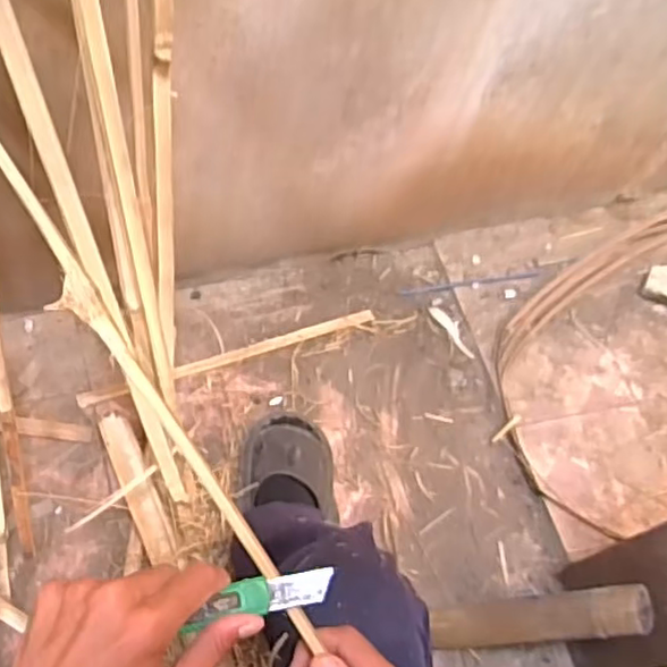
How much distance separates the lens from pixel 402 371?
1201 millimetres

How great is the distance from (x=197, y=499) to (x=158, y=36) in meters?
0.53

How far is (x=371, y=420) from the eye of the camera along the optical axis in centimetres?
114.2

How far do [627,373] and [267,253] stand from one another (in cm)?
57.8

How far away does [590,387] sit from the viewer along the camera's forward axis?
1233 mm

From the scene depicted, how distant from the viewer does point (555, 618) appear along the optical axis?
2.892ft

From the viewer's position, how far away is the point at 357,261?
4.261ft

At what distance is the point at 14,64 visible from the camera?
711 millimetres

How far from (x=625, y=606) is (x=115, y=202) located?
0.69 metres

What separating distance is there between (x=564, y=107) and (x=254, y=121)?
445mm

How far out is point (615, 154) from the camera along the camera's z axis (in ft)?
4.32

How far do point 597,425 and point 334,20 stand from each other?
2.213 ft

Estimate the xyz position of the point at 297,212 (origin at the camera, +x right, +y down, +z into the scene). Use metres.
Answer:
(-0.067, -0.167, 1.159)

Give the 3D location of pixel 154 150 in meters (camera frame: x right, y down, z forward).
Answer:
(-0.200, -0.191, 0.821)

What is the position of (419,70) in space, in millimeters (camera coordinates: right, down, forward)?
(85, -304, 1023)

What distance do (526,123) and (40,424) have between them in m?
0.80

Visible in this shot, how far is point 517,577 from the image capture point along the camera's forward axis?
1.05 meters

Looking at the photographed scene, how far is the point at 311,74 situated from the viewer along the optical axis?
3.127 ft
